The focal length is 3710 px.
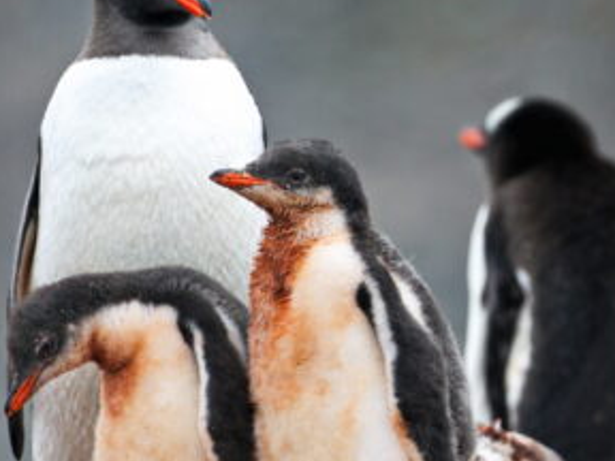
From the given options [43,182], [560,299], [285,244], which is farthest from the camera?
[560,299]

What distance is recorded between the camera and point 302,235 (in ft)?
23.7

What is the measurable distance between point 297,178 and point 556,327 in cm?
732

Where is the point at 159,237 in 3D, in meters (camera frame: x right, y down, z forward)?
(-0.34, 0.02, 8.55)

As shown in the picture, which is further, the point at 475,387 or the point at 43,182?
the point at 475,387

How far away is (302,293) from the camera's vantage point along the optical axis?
7.06m

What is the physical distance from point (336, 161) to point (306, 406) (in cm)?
51

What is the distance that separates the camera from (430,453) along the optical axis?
6.86 meters

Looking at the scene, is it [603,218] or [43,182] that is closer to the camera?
[43,182]

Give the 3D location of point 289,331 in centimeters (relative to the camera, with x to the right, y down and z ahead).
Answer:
(-3, 19, 706)

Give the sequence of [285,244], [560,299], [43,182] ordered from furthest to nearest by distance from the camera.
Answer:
[560,299], [43,182], [285,244]

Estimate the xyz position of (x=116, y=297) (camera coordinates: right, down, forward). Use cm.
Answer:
(-38, 13, 740)

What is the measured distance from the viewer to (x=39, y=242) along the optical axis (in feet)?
30.1

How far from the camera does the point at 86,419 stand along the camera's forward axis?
8759 millimetres

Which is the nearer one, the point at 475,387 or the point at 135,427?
the point at 135,427

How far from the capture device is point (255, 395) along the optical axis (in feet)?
23.6

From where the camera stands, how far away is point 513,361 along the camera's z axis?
1518 centimetres

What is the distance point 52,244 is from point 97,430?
1334 millimetres

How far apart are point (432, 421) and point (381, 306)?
255 millimetres

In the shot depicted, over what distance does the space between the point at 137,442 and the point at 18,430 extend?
98 cm

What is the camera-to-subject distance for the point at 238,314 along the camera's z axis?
759 cm

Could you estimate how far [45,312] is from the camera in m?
7.36

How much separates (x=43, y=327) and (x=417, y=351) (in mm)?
846
